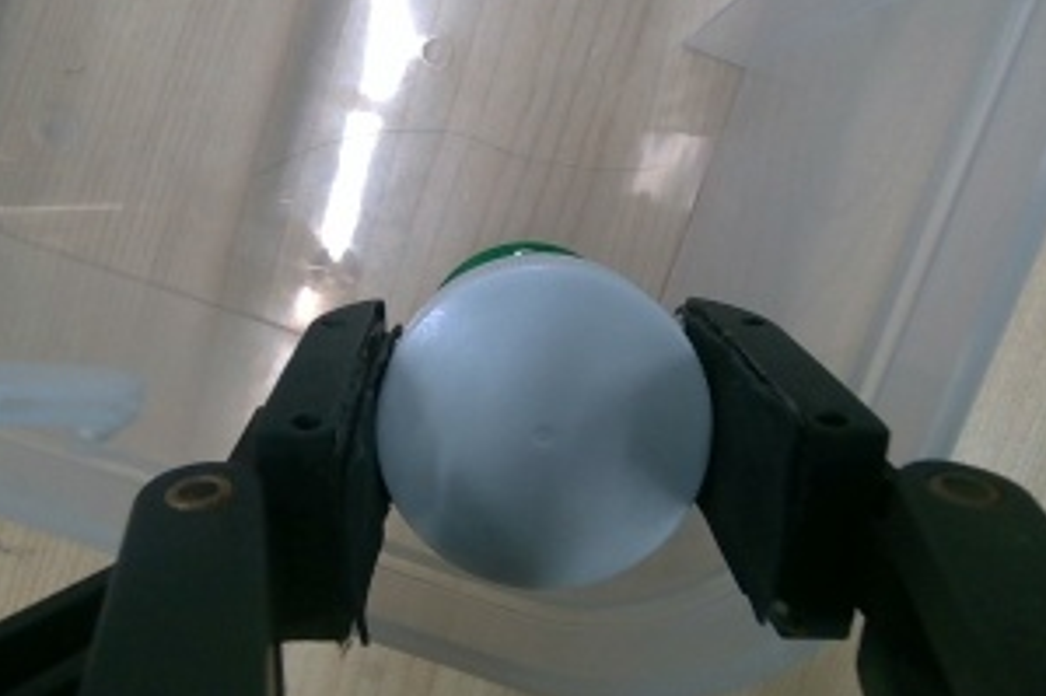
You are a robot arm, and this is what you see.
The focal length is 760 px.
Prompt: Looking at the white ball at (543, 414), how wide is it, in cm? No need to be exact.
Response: 4

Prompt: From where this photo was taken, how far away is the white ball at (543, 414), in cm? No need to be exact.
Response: 8

